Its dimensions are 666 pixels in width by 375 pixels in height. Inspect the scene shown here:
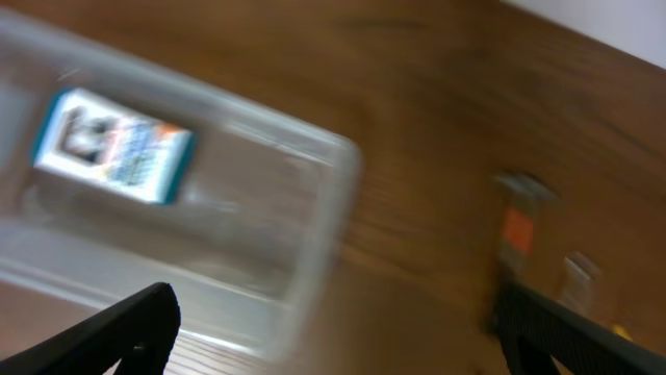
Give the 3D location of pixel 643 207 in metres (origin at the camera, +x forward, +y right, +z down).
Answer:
(0.405, 0.380, 0.027)

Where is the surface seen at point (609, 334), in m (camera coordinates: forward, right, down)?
(0.062, 0.052, 0.028)

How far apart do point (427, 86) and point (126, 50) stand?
0.34 metres

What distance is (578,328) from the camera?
0.213 feet

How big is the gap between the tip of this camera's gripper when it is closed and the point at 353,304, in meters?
0.29

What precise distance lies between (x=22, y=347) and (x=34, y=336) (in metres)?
0.01

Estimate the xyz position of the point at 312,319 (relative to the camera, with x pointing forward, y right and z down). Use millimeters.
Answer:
(367, -19, 145)

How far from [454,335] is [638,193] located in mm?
284

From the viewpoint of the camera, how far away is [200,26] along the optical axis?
369mm

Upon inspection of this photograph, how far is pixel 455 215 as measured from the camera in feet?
1.26

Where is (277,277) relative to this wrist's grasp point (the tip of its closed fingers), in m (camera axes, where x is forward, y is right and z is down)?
(0.271, -0.057, 0.064)

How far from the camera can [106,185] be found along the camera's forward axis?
1.080 feet

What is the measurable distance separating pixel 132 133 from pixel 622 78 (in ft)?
1.85

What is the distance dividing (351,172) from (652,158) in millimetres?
372

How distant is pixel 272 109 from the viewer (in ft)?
1.22

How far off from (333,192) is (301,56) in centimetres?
15.6

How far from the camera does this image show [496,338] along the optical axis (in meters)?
0.38

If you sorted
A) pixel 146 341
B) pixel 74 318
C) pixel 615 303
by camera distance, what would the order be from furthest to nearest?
pixel 615 303
pixel 74 318
pixel 146 341

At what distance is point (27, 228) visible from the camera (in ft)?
1.14

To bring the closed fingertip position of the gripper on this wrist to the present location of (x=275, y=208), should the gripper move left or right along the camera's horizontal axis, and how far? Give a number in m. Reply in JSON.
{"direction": "left", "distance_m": 0.059}

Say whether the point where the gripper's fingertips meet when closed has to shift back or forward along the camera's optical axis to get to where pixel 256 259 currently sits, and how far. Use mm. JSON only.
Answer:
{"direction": "forward", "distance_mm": 270}

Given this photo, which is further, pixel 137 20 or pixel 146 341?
pixel 137 20

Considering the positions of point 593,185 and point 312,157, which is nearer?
point 312,157

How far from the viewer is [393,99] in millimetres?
384

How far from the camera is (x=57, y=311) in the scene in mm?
346

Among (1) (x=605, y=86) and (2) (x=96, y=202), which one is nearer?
(2) (x=96, y=202)

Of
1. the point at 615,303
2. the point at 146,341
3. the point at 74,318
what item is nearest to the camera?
the point at 146,341
